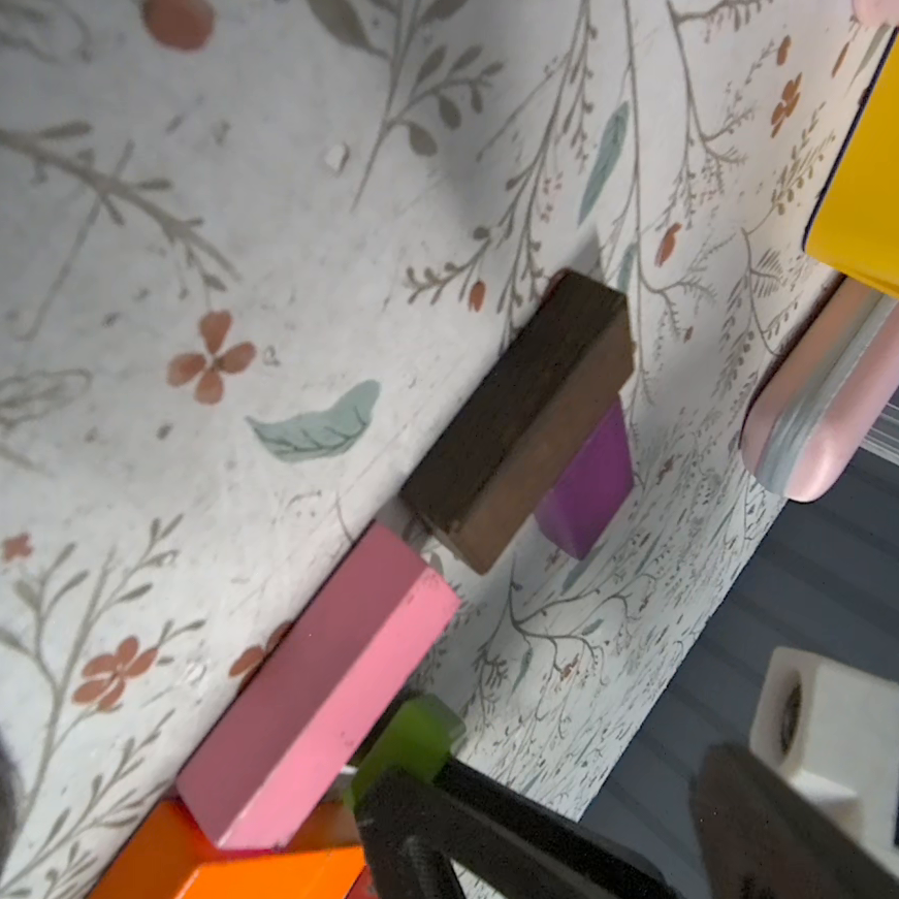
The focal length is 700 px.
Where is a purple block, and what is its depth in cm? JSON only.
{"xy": [576, 511], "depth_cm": 18.3}
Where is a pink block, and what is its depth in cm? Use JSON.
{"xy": [287, 735], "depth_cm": 12.8}
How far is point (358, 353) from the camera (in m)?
0.114
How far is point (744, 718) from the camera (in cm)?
69.6
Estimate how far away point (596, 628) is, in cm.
33.5
